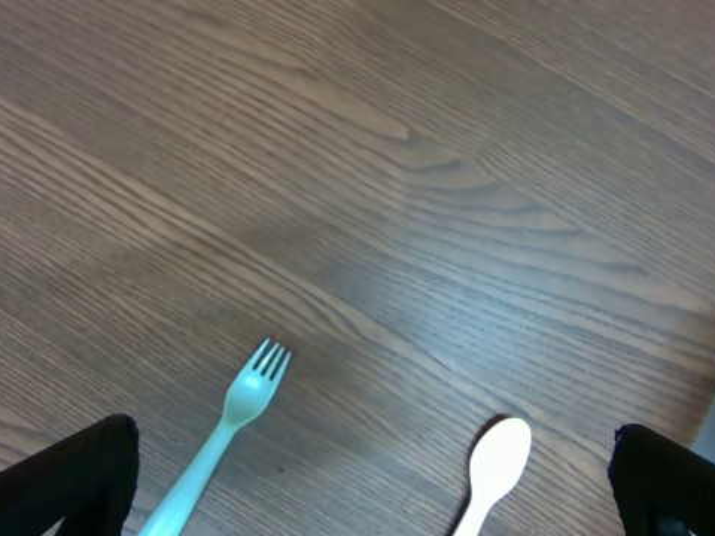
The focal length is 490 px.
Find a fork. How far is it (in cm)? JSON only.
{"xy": [236, 417], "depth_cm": 29.6}
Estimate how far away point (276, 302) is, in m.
0.310
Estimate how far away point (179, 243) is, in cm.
31.0
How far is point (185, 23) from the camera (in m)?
0.325
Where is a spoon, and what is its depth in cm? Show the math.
Location: (492, 465)
Edge pixels: (469, 471), (514, 485)
Size in pixels = √((514 − 469)² + (485 − 471)²) = 47 px
Real size ≈ 3.0 cm
Distance = focal length × real size ÷ size in pixels = 490 × 3.0 ÷ 47 = 31.3 cm
